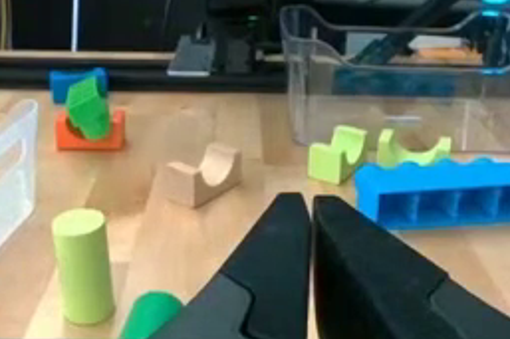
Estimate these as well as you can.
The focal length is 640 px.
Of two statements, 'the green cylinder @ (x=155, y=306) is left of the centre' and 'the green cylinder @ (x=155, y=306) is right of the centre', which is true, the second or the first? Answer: The first.
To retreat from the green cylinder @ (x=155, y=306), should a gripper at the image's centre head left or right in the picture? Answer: Right.
